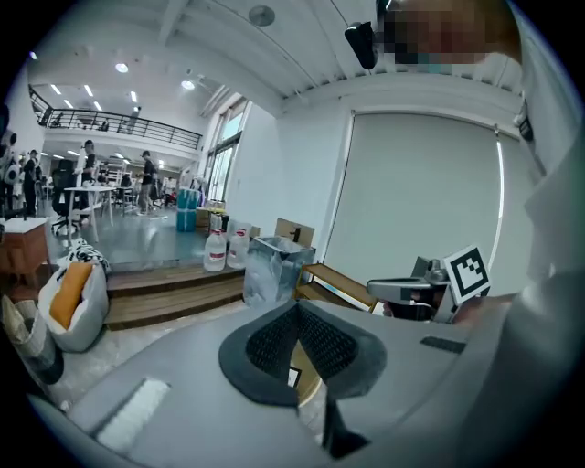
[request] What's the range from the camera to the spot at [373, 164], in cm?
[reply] I'd estimate 127.0 centimetres.
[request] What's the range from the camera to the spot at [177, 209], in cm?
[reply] I'd estimate 233.3 centimetres.
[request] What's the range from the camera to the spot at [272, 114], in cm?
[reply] I'd estimate 182.7 centimetres.
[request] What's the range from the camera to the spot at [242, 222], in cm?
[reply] I'd estimate 210.2 centimetres.
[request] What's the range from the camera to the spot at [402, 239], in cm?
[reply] I'd estimate 111.9 centimetres.
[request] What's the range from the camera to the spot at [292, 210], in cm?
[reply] I'd estimate 171.7 centimetres.
